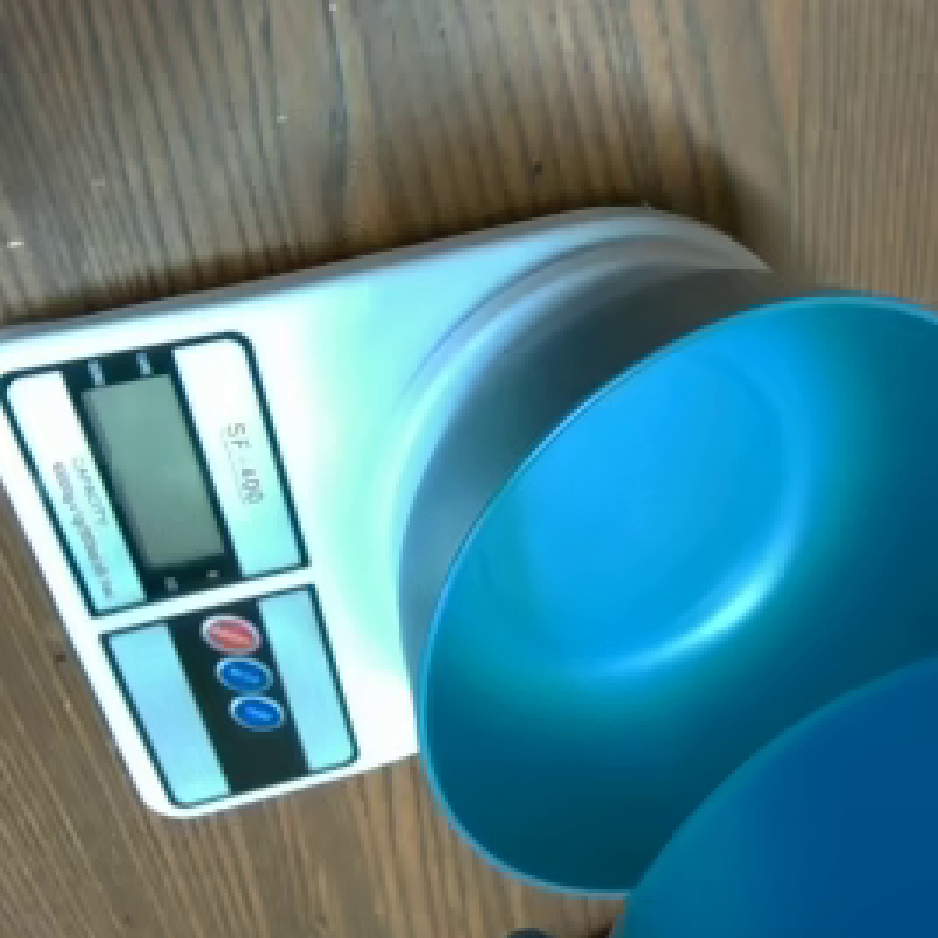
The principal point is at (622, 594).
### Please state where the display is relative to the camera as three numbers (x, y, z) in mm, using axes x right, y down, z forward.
(-112, -41, 261)

